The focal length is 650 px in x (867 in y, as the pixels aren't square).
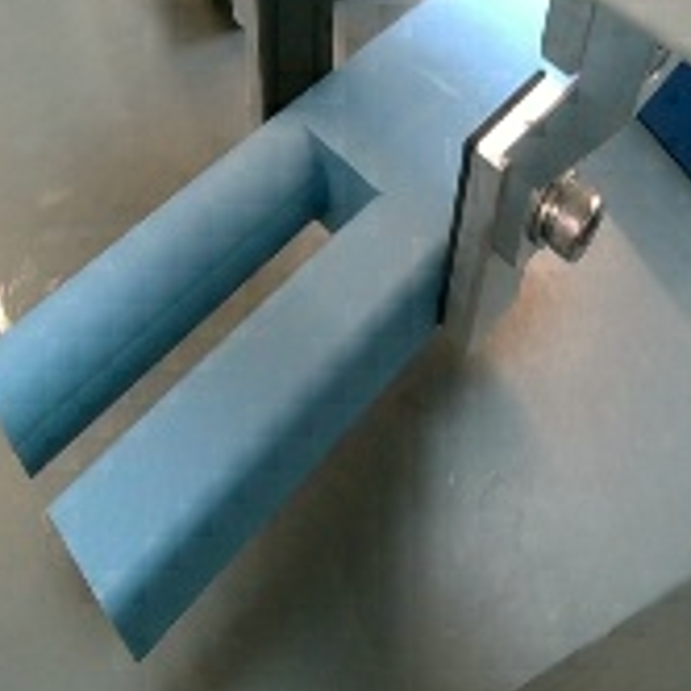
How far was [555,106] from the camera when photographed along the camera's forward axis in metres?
0.11

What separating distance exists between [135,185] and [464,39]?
11.4 centimetres

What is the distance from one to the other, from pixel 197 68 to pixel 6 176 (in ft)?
0.24

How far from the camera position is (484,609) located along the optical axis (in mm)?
159

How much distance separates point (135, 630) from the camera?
10.5 cm

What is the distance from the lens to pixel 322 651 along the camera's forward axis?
152 mm

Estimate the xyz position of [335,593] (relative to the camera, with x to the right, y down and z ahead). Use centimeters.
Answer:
(-0.3, 4.5, 15.9)

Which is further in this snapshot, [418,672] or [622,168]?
[622,168]

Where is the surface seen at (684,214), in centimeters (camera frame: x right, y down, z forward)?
(11.6, -3.4, 22.3)

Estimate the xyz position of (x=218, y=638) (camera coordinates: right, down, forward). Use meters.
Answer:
(-0.030, 0.052, 0.152)

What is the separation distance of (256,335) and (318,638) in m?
0.06

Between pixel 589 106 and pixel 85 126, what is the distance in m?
0.18

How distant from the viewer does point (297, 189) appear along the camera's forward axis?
0.15m

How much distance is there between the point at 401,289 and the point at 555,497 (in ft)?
0.24

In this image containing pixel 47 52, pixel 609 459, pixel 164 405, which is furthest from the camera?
pixel 47 52

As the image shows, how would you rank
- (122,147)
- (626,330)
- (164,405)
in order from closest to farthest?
(164,405), (626,330), (122,147)

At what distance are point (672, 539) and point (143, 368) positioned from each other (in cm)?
13.5

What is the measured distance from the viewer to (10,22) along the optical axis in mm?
252

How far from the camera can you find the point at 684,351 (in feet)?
0.65

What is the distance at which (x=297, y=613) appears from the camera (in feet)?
0.51

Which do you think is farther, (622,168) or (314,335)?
(622,168)

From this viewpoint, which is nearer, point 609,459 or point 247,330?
point 247,330

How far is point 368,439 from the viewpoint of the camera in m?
0.18
